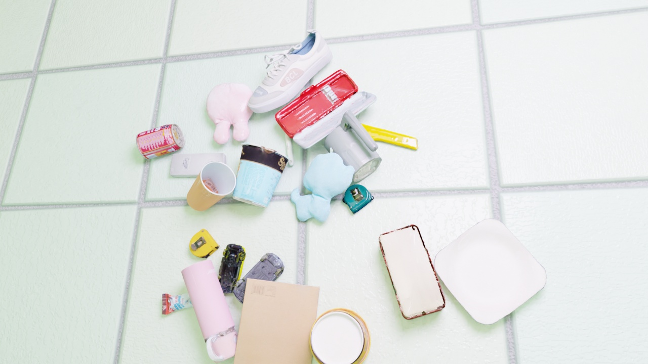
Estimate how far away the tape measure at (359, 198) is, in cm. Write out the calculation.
Opposite edges: (346, 204), (366, 188)
Real span: about 5.5 cm
Span in pixels = sqrt((366 - 346)^2 + (204 - 188)^2) = 26 px
Focal length: about 460 px
Distance = focal length * real span / span in pixels = 460 * 5.5 / 26 = 97.3 cm
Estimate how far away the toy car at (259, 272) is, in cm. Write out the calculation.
Opposite edges: (279, 257), (238, 300)
Real span: about 12.3 cm
Span in pixels = sqrt((279 - 238)^2 + (300 - 257)^2) = 59 px
Distance = focal length * real span / span in pixels = 460 * 12.3 / 59 = 95.9 cm
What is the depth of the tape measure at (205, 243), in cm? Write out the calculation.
Opposite edges: (191, 253), (212, 236)
Real span: about 5.9 cm
Span in pixels = sqrt((212 - 191)^2 + (253 - 236)^2) = 27 px
Distance = focal length * real span / span in pixels = 460 * 5.9 / 27 = 100.5 cm
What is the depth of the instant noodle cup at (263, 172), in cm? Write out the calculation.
Opposite edges: (266, 147), (250, 204)
Real span: about 12.8 cm
Span in pixels = sqrt((266 - 250)^2 + (204 - 147)^2) = 59 px
Distance = focal length * real span / span in pixels = 460 * 12.8 / 59 = 99.8 cm
